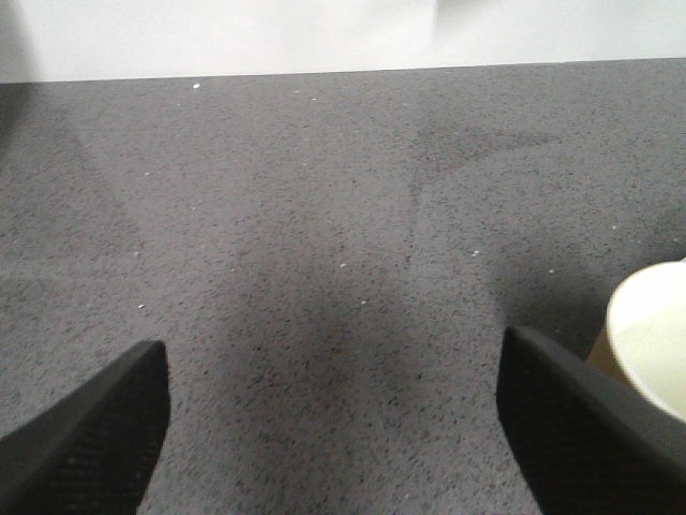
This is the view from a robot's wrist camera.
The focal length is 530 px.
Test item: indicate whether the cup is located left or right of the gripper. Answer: Right.
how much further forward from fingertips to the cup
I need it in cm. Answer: 13 cm.
